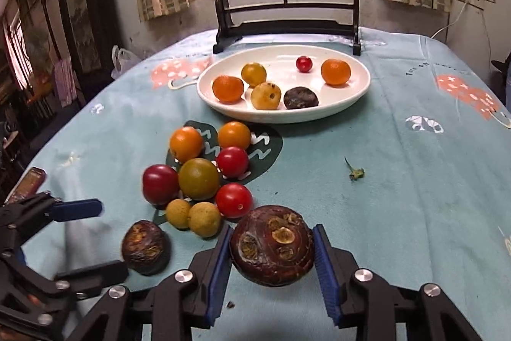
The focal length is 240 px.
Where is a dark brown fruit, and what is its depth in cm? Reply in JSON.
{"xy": [272, 243], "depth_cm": 10.2}
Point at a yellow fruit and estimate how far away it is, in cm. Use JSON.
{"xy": [204, 218], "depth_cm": 17.0}
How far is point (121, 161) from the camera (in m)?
0.27
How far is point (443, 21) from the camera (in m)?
0.74
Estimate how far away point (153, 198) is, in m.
0.20
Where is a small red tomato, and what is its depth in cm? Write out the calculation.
Position in the image: (234, 199)
Edges: (218, 208), (250, 192)
Size in the image = sqrt((250 - 218)**2 + (208 - 192)**2) = 36 px
Actual size ~ 2.9 cm
Depth = focal length * actual size / size in the image = 240 * 2.9 / 36 = 19.3 cm
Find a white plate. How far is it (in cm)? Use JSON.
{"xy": [278, 59], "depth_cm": 40.9}
